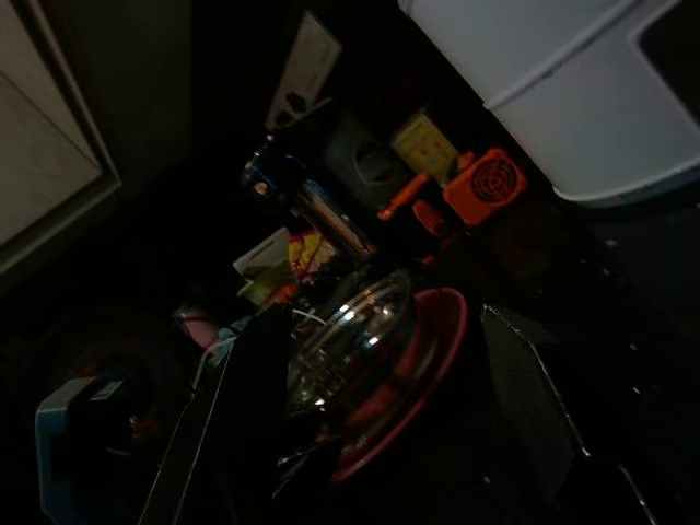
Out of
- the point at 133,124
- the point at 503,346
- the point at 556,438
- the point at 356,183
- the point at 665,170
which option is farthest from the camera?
the point at 133,124

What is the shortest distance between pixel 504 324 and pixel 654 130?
232 mm

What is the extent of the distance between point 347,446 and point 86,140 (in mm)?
829

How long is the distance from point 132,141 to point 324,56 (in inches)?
19.37

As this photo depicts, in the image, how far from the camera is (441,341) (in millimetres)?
310

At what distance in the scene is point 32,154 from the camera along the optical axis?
0.900m

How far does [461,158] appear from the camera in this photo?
0.552 meters

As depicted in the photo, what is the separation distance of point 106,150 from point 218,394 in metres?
0.964

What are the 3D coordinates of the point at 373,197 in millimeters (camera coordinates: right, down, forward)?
(31, -77, 617)

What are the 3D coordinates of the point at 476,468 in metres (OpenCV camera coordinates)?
(0.061, 0.105, 0.212)

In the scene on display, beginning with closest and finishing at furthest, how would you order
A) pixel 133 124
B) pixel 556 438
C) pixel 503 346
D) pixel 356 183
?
pixel 556 438 → pixel 503 346 → pixel 356 183 → pixel 133 124

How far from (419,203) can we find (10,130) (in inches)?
31.77

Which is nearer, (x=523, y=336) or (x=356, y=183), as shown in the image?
(x=523, y=336)

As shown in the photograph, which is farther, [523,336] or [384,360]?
[384,360]

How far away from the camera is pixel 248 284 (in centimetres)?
107.1

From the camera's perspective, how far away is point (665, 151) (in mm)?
259

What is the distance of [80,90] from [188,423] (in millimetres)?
781

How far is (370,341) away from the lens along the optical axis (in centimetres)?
34.8

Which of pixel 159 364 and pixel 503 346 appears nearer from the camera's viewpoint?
pixel 503 346

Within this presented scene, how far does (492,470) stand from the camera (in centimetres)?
20.3

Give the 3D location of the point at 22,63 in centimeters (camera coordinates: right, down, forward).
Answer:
(-50.0, -28.5, 66.7)

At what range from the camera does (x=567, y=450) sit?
0.069 meters

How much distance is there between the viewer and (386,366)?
31.7 centimetres
